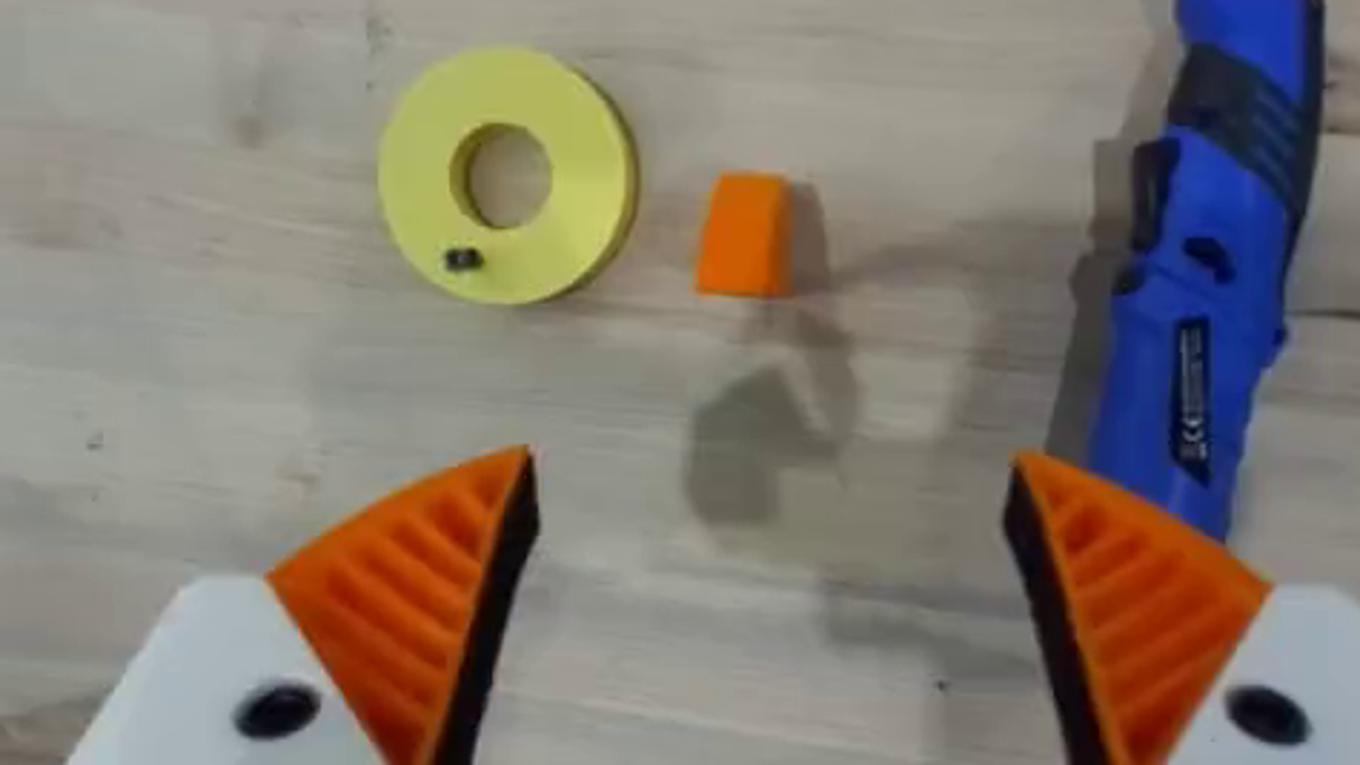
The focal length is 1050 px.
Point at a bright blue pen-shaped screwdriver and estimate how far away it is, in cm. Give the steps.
Location: (1215, 233)
Endpoints: (1130, 224), (1290, 266)
Apparent size = √((1290 − 1130)² + (266 − 224)²) = 165 px
Physical size ≈ 5.0 cm
Depth = focal length × physical size / apparent size = 1050 × 5.0 / 165 = 31.8 cm
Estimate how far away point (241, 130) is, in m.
0.390
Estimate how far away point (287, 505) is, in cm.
40.3
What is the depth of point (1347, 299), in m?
0.357
